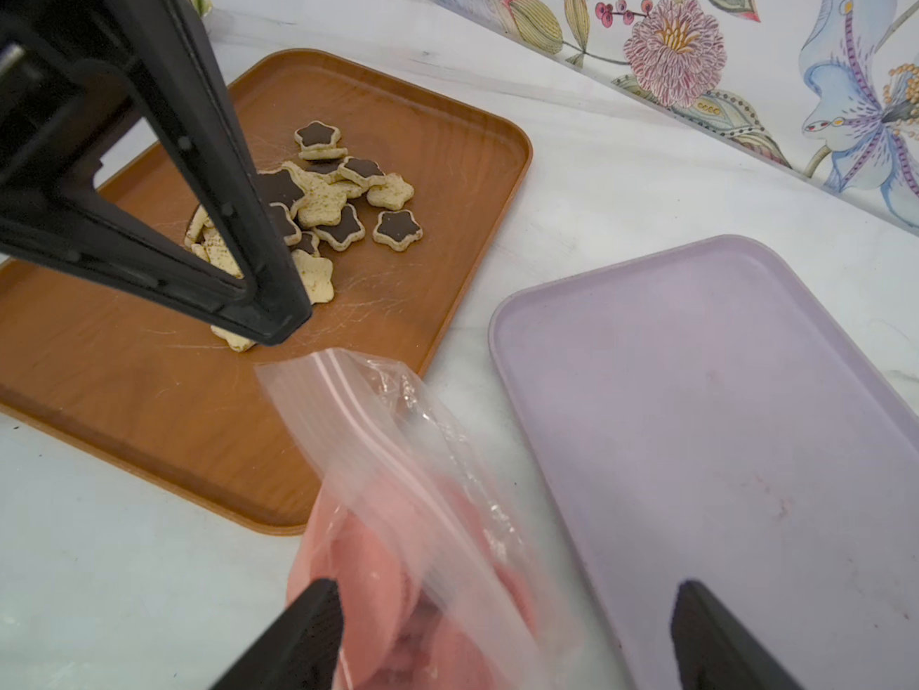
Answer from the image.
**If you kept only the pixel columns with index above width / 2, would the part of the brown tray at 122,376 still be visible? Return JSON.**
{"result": "no"}

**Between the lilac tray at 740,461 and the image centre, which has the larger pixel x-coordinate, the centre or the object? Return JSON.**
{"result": "the object"}

